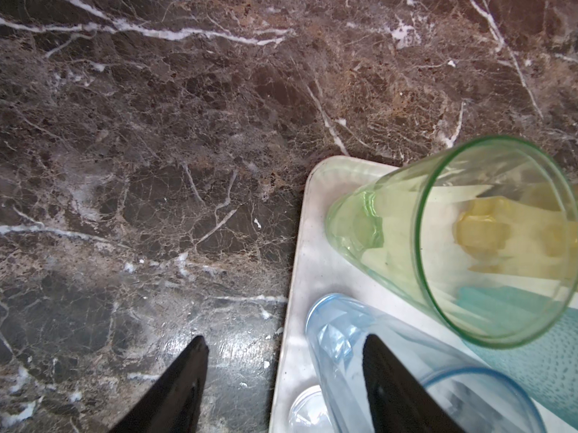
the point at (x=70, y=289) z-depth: 20.0cm
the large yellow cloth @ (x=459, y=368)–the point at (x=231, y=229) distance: Not visible
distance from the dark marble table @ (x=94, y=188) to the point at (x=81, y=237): 4.0cm
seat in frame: False
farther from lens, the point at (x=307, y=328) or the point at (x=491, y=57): The point at (x=491, y=57)
